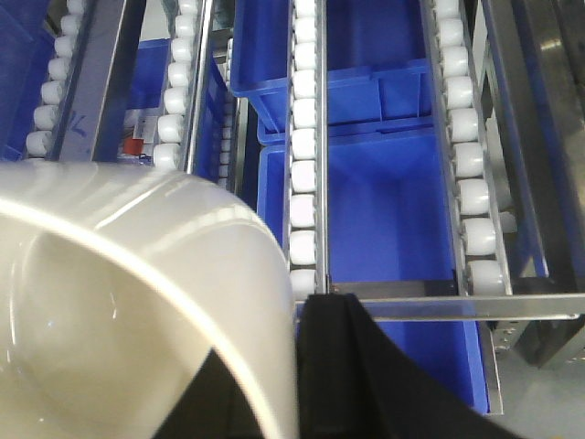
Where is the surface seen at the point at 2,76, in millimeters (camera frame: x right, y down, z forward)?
(-322, -148, 504)

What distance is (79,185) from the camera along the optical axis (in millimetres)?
87

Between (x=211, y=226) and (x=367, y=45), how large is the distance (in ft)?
2.69

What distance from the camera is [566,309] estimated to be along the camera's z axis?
1.131 ft

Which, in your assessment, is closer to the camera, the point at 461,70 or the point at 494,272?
the point at 494,272

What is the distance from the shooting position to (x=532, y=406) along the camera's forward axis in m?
0.88

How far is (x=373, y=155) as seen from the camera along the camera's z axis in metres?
0.91

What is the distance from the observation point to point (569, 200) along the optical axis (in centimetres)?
36.5

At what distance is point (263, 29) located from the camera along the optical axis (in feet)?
2.75

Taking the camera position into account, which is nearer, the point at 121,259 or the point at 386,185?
the point at 121,259

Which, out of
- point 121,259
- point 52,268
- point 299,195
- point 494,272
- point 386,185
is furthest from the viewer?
point 386,185

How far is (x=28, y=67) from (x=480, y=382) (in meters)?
0.80

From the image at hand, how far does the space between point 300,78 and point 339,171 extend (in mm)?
516

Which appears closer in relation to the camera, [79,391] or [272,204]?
[79,391]

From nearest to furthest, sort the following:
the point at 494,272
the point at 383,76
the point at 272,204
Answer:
1. the point at 494,272
2. the point at 383,76
3. the point at 272,204

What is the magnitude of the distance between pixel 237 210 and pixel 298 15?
0.46m

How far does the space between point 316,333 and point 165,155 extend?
41.1cm

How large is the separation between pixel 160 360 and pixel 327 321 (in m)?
0.07

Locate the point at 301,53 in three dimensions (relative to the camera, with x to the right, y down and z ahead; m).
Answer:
(0.013, -0.169, 0.490)

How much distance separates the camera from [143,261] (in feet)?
0.23

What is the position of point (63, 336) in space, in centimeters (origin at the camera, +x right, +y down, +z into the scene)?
(-7.2, 4.1, 14.4)

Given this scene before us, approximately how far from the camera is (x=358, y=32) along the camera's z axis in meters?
0.86

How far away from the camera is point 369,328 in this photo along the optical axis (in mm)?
88
